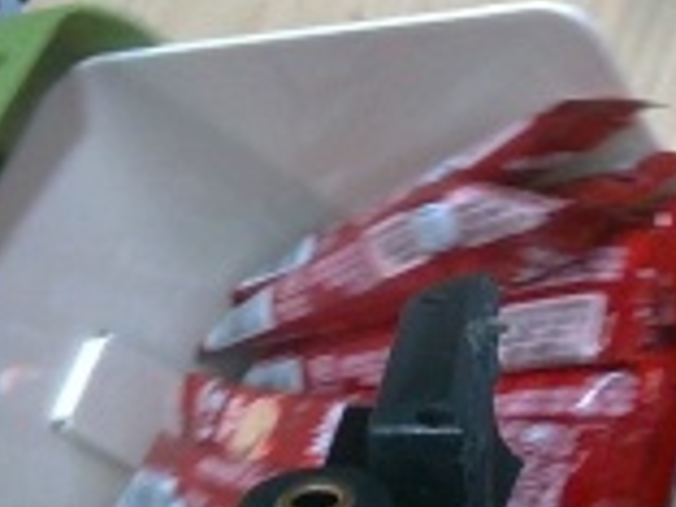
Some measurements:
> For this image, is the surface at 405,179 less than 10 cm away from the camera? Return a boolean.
false
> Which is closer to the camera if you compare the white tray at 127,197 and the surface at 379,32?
the surface at 379,32
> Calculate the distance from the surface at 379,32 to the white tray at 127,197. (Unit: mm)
93 mm
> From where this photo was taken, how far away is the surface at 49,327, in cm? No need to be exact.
24 cm
